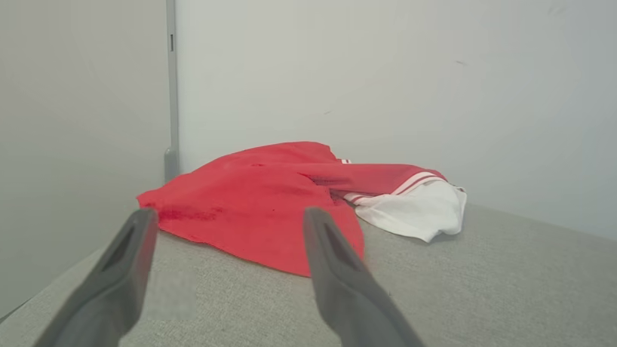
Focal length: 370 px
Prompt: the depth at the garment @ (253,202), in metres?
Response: Approximately 0.412 m.

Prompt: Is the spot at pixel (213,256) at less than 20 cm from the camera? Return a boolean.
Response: False

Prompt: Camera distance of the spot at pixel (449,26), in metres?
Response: About 0.659 m.

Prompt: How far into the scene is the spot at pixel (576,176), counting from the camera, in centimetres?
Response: Around 65.9 cm.

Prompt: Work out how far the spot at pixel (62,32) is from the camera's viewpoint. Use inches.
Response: It's about 22.7 in away.

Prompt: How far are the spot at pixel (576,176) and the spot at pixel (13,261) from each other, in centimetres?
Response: Estimated: 98.4 cm.

